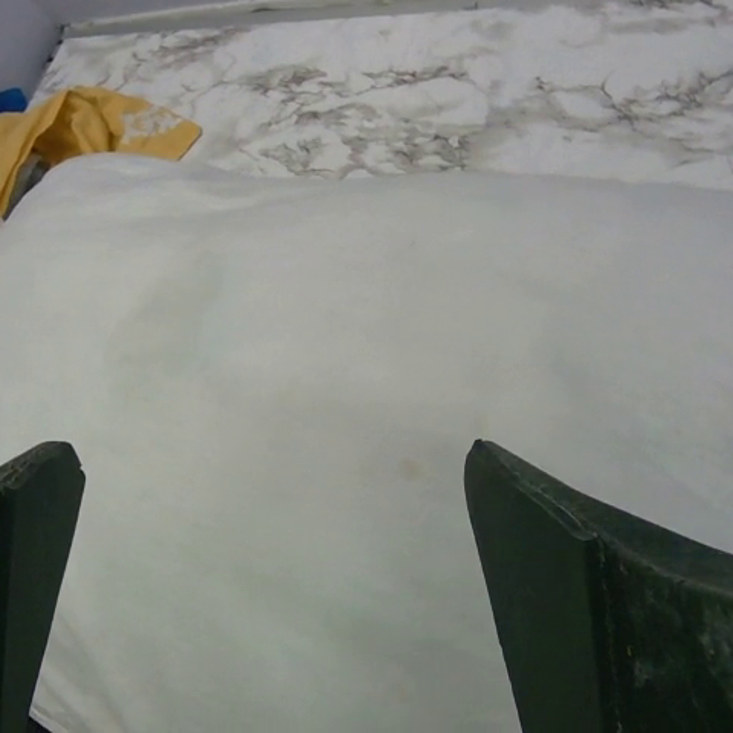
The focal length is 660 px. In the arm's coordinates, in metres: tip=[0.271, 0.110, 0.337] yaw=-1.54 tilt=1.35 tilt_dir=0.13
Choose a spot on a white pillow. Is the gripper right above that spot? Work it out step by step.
White pillow: pixel (269, 336)
Where the gripper would land: (396, 539)
Gap right in the picture ≈ -0.045 m
Gap up in the picture ≈ 0.087 m
Picture right, in the arm's axes = (cos(yaw), sin(yaw)) = (cos(-1.54), sin(-1.54)) = (0.031, -1.000)
Picture up, in the arm's axes = (-sin(yaw), cos(yaw)) = (1.000, 0.031)
Move = gap right * picture right + gap up * picture up = -0.045 * (0.031, -1.000) + 0.087 * (1.000, 0.031) = (0.086, 0.048) m
New position = tip + move = (0.271, 0.110) + (0.086, 0.048) = (0.357, 0.158) m
Length of the move = sqrt(0.086^2 + 0.048^2) = 0.098 m
Lined up (within 0.02 m)? 0.098 >= 0.02, so no
